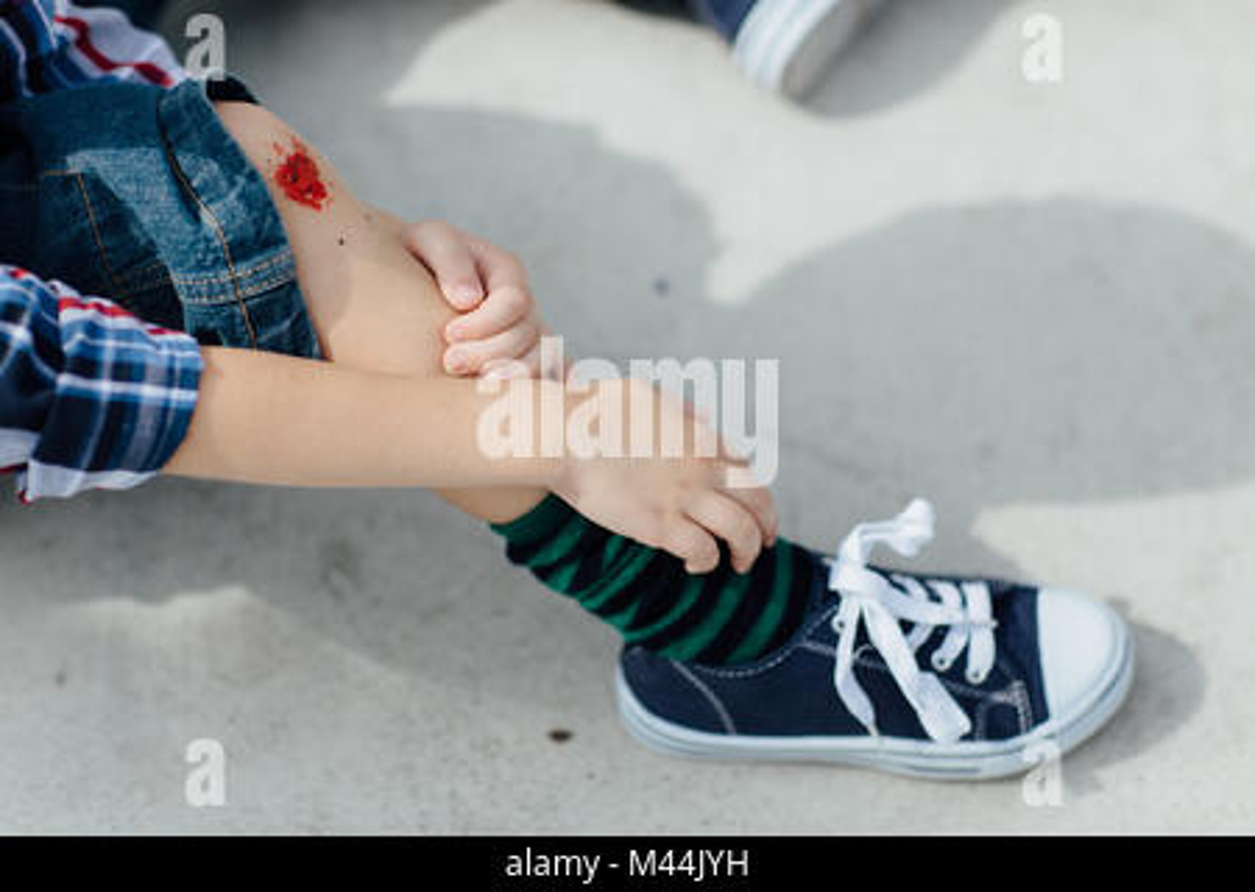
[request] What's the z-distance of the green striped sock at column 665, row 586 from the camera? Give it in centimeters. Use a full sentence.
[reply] The green striped sock at column 665, row 586 lies at roughly 72.6 centimeters from the camera.
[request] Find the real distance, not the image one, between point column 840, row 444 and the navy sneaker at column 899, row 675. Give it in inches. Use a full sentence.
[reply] The 3D distance between point column 840, row 444 and the navy sneaker at column 899, row 675 comes to 5.4 inches.
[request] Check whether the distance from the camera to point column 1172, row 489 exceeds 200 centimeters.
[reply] no
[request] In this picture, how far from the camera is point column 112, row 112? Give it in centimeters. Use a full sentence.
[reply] The camera is separated from point column 112, row 112 by 69.6 centimeters.
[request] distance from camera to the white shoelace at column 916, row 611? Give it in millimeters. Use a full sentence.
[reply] The white shoelace at column 916, row 611 lies at roughly 762 millimeters from the camera.
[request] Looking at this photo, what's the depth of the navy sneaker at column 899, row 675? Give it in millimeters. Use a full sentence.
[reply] The camera sees the navy sneaker at column 899, row 675 at a depth of 750 millimeters.
